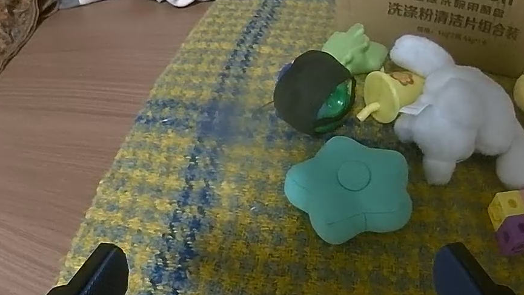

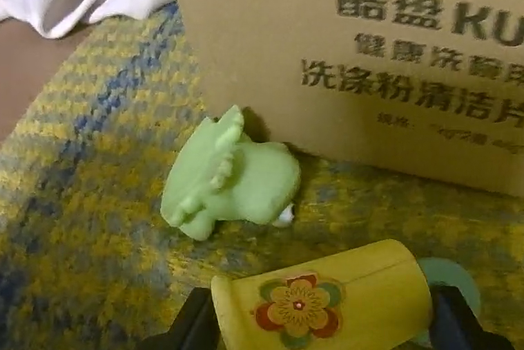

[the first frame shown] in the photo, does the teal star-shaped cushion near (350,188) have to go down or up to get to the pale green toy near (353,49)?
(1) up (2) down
(1)

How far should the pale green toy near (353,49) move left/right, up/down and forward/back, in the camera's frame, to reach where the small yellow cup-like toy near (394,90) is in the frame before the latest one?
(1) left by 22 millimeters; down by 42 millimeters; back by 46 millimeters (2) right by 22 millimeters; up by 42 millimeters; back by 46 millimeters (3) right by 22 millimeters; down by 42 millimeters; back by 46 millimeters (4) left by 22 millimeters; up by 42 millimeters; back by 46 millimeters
(3)

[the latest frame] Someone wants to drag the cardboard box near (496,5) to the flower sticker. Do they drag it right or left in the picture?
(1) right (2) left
(2)

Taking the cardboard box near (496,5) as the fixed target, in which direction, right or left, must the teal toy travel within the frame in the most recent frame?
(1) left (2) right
(2)

